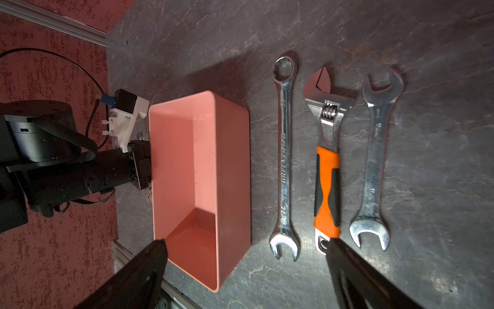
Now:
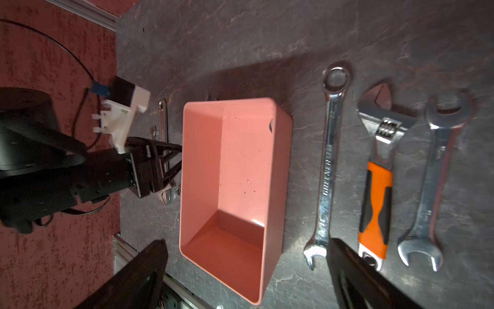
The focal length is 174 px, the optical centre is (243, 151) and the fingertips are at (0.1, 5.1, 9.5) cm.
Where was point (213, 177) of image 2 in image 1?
[187, 175]
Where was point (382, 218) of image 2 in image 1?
[331, 200]
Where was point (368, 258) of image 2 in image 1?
[324, 242]
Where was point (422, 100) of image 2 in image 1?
[360, 80]
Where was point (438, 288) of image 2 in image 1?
[390, 268]
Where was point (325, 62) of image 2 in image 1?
[275, 54]
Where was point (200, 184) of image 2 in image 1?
[172, 183]
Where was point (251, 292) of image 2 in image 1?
[213, 281]
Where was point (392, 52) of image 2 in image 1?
[331, 37]
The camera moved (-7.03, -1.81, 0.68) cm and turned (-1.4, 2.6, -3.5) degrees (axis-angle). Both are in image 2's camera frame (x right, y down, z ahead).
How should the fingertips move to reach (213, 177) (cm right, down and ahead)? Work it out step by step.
Same point in image 1: (187, 175)
Lens distortion: small
Corrected for the turn = (187, 175) rotated by (1.4, -2.6, 3.5) degrees = (177, 167)
Parallax in x = 177 - 213 = -36 px
Pixels from centre = 177 - 243 = -66 px
Depth = (focal length × move right - pixels from centre × move ahead) / parallax = (174 × (-7.03) - (-66) × 0.68) / (-36) = (-1223.22 - (-44.88)) / (-36) = -1178.34 / (-36) = 32.7 cm
Right of the camera ≈ -5.8 cm
Down from the camera ≈ 4.4 cm
Offset = (right, down, depth) - fingertips = (-5.8, 4.4, 32.7) - (0.1, 5.1, 9.5) = (-5.9, -0.7, 23.2) cm
Between the fingers? no
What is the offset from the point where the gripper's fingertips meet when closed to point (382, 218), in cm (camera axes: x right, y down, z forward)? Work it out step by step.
Same point in image 1: (331, 200)
Lens distortion: small
Corrected for the turn = (331, 200) rotated by (1.4, -2.6, 3.5) degrees = (318, 199)
Parallax in x = 318 - 382 = -64 px
Pixels from centre = 318 - 243 = 75 px
Depth = (focal length × move right - pixels from centre × move ahead) / parallax = (174 × (-7.03) - 75 × 0.68) / (-64) = (-1223.22 - 51) / (-64) = -1274.22 / (-64) = 19.9 cm
Right of the camera ≈ 15.9 cm
Down from the camera ≈ 7.1 cm
Offset = (right, down, depth) - fingertips = (15.9, 7.1, 19.9) - (0.1, 5.1, 9.5) = (15.8, 2.0, 10.4) cm
Between the fingers? no
